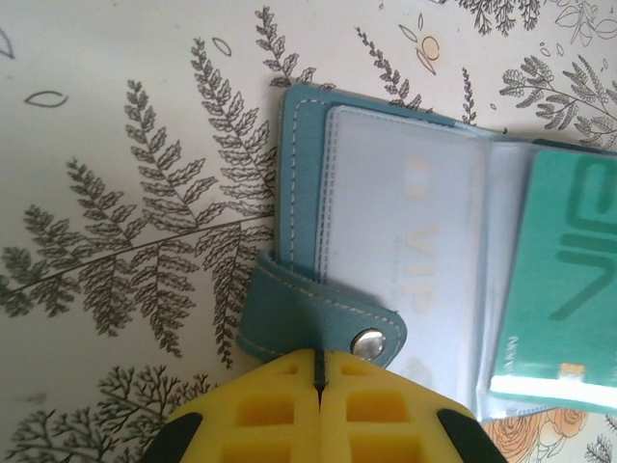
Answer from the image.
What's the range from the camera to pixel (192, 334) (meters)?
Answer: The camera sees pixel (192, 334) at a depth of 0.088 m.
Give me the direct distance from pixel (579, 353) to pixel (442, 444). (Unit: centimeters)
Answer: The real-world distance between pixel (579, 353) and pixel (442, 444) is approximately 10.8 cm.
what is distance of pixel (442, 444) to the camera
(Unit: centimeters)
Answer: In camera coordinates, pixel (442, 444) has a depth of 5.4 cm.
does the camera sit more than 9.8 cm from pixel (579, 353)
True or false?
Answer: True
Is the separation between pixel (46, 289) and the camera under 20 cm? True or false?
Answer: True
